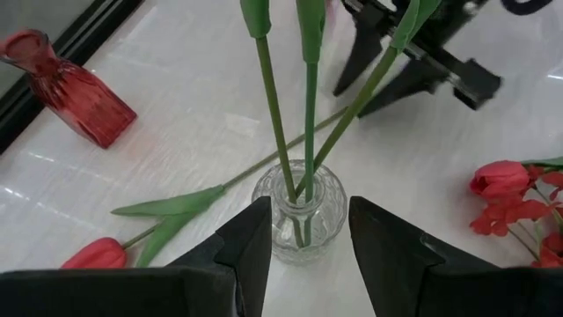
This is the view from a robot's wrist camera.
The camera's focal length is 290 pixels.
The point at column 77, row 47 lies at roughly 34.6 centimeters from the camera.
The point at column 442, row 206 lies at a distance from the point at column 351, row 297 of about 11.9 centimeters.
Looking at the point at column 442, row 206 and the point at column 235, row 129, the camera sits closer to the point at column 442, row 206.
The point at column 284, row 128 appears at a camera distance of 30.5 centimeters.
